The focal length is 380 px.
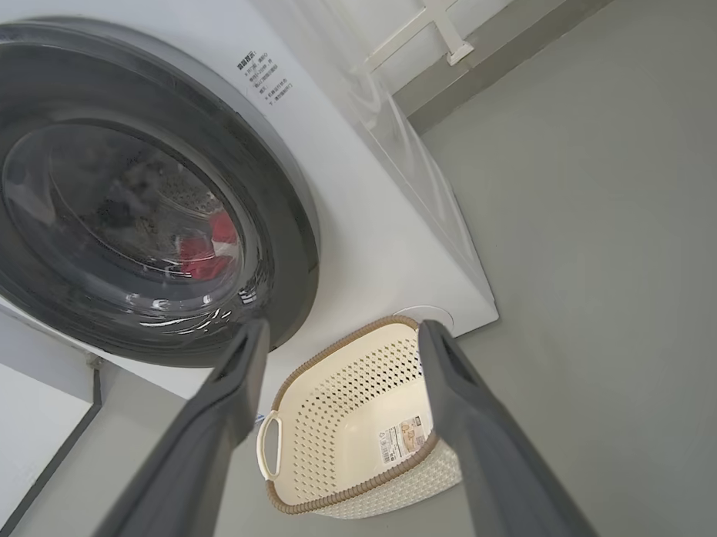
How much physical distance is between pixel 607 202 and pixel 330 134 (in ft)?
1.520

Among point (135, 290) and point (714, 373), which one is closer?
point (714, 373)

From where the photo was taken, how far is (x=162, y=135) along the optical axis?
0.326 m

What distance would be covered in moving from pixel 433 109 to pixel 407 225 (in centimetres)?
74.2

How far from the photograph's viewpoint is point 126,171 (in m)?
0.487

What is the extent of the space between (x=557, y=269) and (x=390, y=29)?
0.856 meters

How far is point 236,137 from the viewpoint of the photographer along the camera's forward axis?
32.3 centimetres

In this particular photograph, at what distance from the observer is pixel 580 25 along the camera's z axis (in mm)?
915

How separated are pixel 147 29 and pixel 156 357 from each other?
43.5 centimetres

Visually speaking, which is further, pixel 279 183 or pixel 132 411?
pixel 132 411

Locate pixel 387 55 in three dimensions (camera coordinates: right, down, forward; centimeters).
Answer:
(8.3, -61.4, 109.3)

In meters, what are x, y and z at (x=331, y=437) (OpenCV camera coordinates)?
(-0.046, 0.285, 0.629)

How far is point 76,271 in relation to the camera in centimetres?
49.9

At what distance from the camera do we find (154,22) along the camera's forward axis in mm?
299

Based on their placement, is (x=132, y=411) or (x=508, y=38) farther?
(x=132, y=411)

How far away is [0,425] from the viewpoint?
148.1 centimetres

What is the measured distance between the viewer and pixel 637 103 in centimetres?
67.1

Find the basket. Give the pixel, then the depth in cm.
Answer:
(346, 423), 64.6 cm
